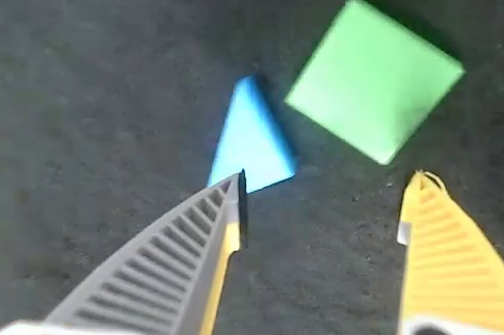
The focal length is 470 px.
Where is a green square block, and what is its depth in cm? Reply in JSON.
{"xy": [372, 81], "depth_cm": 14.0}
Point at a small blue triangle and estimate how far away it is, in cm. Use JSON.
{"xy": [254, 147], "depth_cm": 16.3}
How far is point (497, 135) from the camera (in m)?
0.149
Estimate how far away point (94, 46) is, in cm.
17.4
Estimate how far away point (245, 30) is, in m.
0.158
